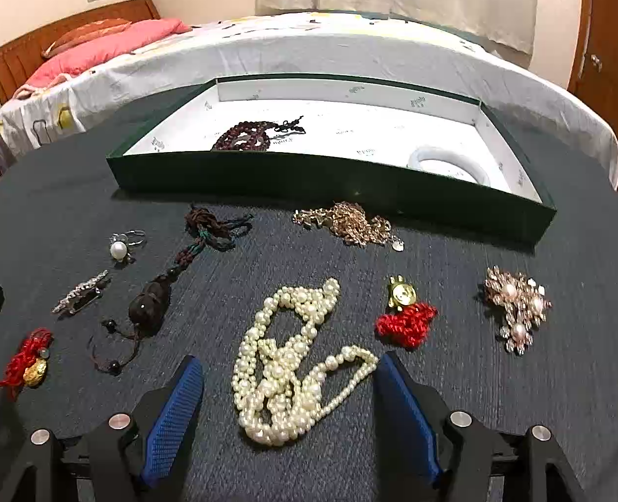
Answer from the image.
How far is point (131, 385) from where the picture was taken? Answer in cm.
Point (131, 385) lies at roughly 11.0 cm from the camera.

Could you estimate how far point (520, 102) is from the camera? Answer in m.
Point (520, 102) sits 0.390 m from the camera.

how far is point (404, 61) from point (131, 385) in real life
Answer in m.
The straight-line distance between point (131, 385) and point (404, 61) is 0.552 m.

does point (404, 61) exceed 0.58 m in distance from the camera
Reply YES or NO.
NO

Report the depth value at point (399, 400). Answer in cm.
The distance from the camera to point (399, 400) is 8.8 cm.

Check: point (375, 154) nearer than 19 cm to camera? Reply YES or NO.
NO

